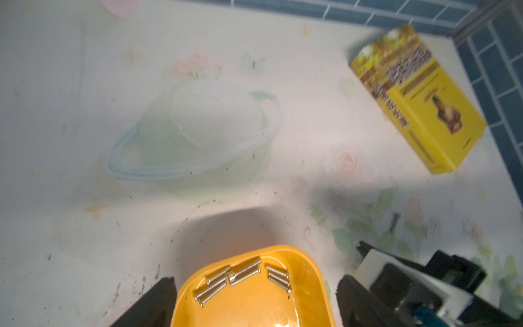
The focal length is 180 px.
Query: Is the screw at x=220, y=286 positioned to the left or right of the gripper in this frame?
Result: left
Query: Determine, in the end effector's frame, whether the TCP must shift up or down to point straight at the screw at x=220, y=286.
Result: down
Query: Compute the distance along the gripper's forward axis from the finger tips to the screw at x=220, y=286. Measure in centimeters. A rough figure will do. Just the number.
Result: 9
